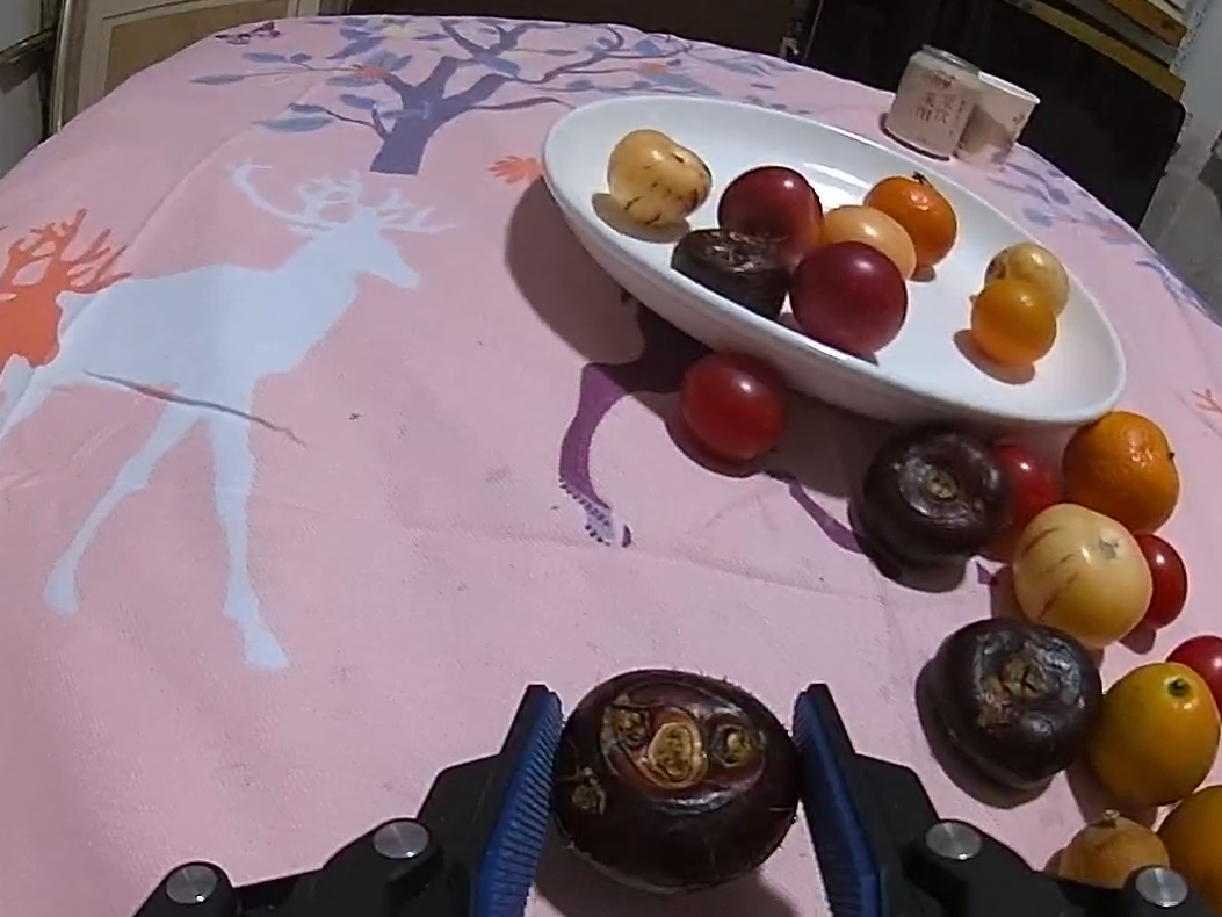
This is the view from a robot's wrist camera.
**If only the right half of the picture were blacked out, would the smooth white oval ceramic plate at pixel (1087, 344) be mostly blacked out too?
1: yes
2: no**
1: yes

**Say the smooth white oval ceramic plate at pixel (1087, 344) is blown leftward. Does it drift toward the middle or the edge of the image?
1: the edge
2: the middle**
2: the middle

